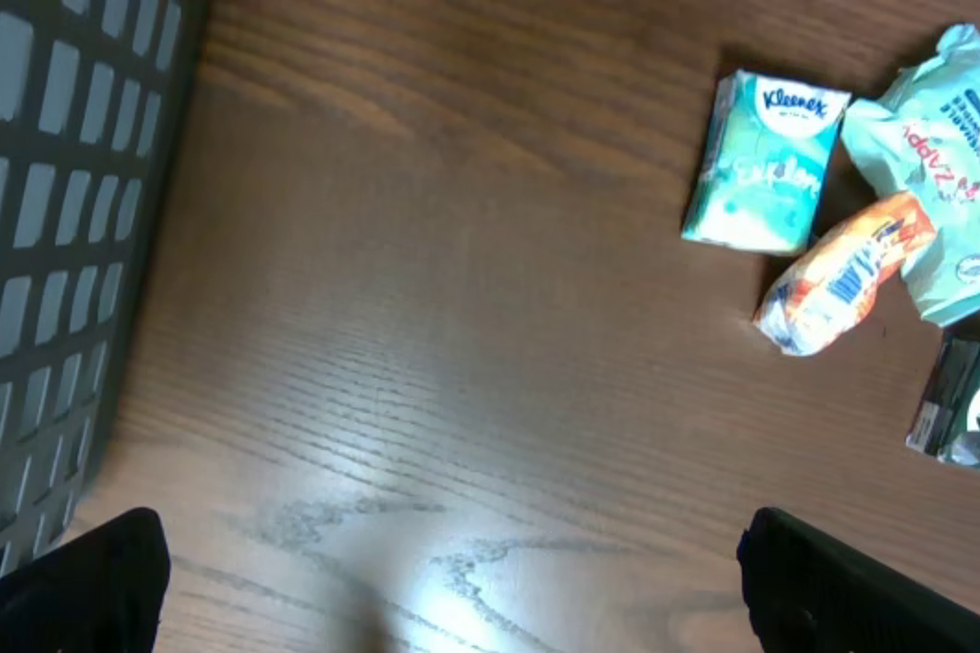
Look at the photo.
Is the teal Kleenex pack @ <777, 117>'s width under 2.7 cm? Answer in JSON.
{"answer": false}
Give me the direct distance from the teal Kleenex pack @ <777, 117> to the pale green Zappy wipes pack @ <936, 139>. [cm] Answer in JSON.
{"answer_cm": 7}
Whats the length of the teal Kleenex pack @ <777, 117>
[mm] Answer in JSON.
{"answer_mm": 73}
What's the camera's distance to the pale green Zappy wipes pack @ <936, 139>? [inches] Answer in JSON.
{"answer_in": 10}
